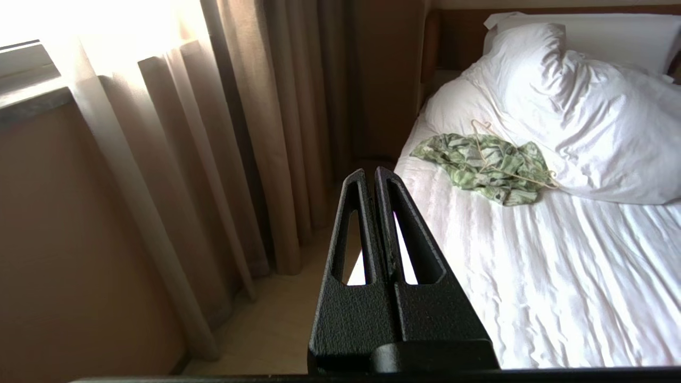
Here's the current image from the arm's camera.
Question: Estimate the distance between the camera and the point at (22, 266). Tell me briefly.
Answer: Maybe 66.9 centimetres.

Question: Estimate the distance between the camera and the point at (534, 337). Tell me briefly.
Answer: Maybe 71.0 centimetres.

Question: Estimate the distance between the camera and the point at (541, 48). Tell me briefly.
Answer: Maybe 114.7 centimetres.

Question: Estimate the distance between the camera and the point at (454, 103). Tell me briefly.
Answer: Maybe 140.0 centimetres.

